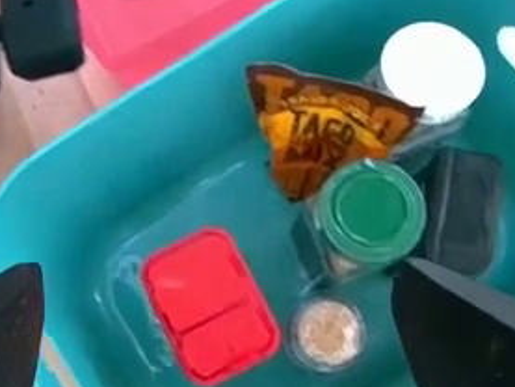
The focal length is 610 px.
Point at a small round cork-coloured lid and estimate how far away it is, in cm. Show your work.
Location: (330, 333)
Edge pixels: (290, 334), (365, 334)
Apparent size = 365 - 290 = 75 px
True size ≈ 3.6 cm
Distance = focal length × true size / apparent size = 610 × 3.6 / 75 = 29.3 cm
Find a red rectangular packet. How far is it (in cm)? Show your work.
Location: (207, 307)
Edge pixels: (177, 243), (241, 371)
Apparent size = √((241 - 177)² + (371 - 243)²) = 143 px
True size ≈ 6.5 cm
Distance = focal length × true size / apparent size = 610 × 6.5 / 143 = 27.7 cm
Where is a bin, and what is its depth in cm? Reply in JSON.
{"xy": [49, 186], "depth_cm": 29.0}
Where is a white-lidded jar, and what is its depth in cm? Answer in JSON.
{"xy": [430, 66], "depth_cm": 27.2}
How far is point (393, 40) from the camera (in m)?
0.277
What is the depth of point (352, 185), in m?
0.261
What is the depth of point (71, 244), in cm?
33.4
